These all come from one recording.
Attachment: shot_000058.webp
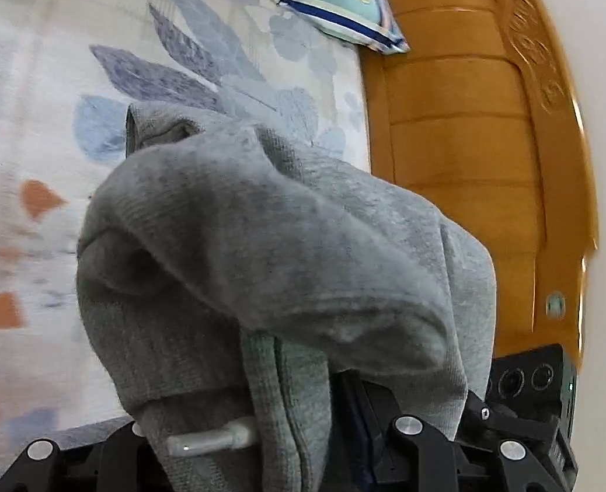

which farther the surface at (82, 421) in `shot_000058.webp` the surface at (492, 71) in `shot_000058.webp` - the surface at (492, 71) in `shot_000058.webp`
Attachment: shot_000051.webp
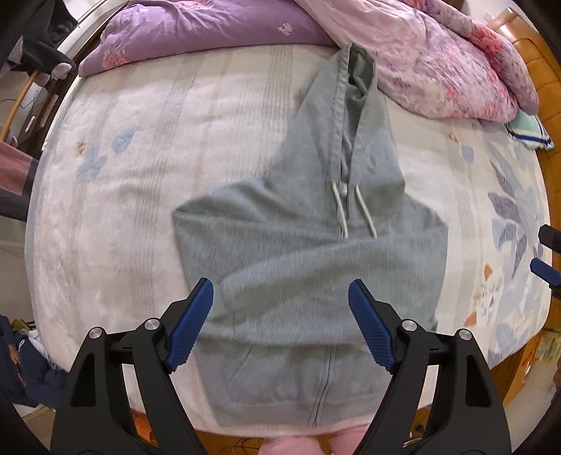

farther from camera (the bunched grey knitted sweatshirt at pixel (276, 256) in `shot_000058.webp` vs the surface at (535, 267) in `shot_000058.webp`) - the surface at (535, 267) in `shot_000058.webp`
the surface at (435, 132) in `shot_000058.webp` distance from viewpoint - 88 centimeters
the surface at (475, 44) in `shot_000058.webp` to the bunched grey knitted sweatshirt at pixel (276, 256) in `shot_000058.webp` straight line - 110 centimeters
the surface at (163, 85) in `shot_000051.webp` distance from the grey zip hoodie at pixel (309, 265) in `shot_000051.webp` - 50 centimeters
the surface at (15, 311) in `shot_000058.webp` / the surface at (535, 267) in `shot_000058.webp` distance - 99 centimeters
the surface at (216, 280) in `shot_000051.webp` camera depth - 32 centimeters
